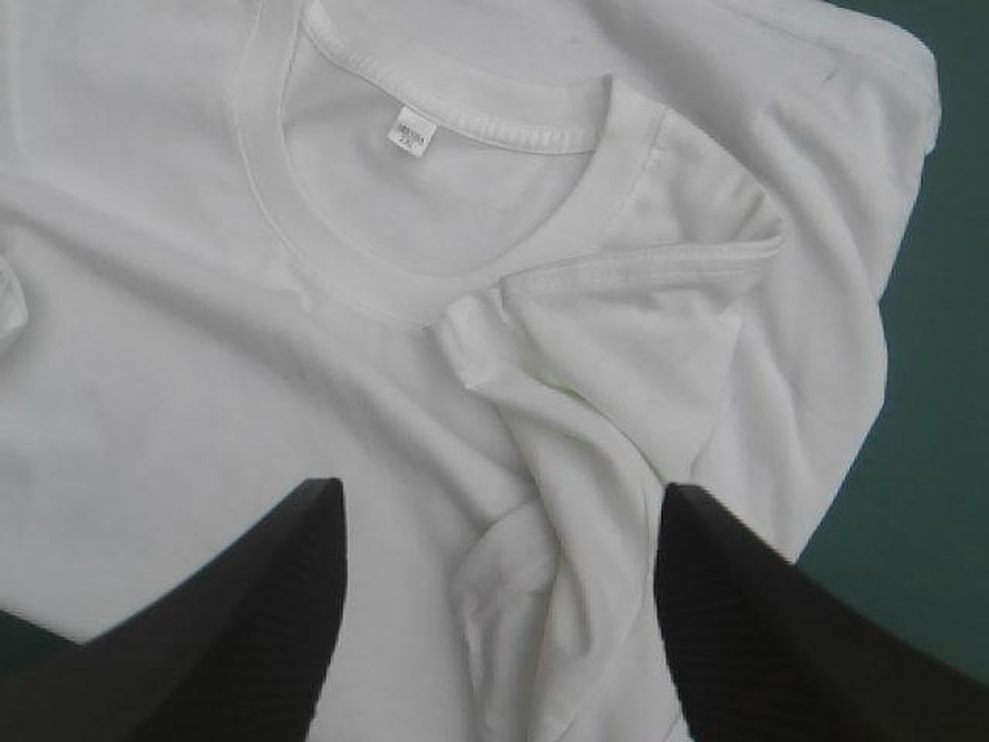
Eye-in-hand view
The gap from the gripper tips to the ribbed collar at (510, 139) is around 21.9 centimeters.
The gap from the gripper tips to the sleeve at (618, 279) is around 16.9 centimeters.
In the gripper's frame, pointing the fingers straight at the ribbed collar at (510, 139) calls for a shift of 0.5 centimeters to the right and 3.8 centimeters up.
